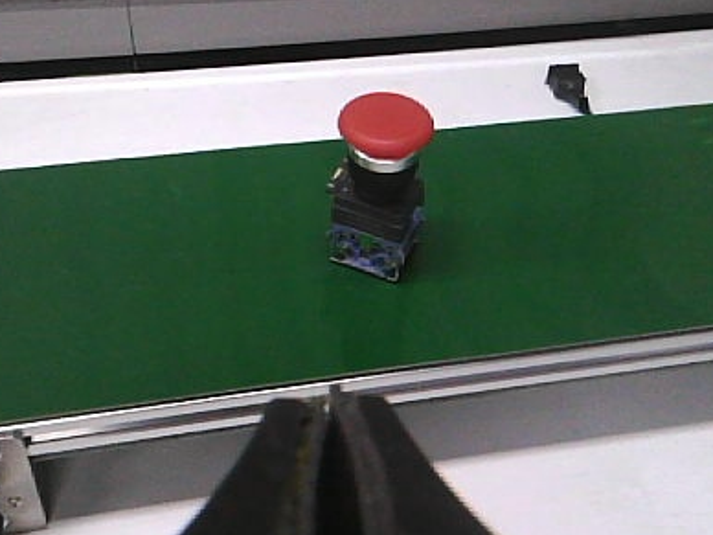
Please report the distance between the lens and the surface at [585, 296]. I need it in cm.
Maybe 39.0cm.
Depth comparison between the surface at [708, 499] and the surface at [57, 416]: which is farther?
The surface at [708, 499], it's more distant.
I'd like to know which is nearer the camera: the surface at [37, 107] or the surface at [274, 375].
The surface at [274, 375] sits closer.
